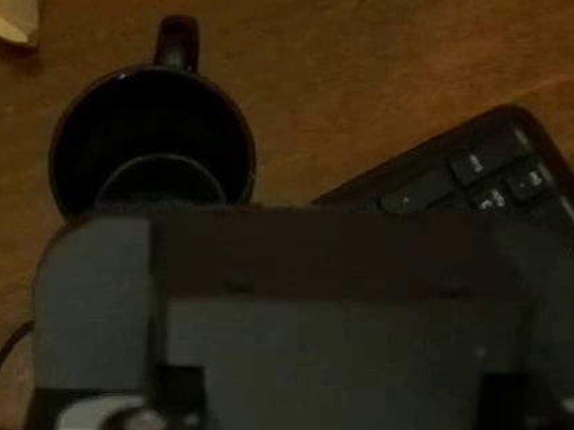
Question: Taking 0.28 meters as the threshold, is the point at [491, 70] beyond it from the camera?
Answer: yes

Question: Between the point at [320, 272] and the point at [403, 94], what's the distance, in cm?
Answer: around 36.8 centimeters

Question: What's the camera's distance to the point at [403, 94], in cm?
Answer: around 51.1 centimeters

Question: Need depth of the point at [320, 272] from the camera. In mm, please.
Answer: around 153 millimeters

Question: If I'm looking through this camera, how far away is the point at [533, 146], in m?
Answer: around 0.493 meters

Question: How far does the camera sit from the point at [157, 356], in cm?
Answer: around 14.5 centimeters

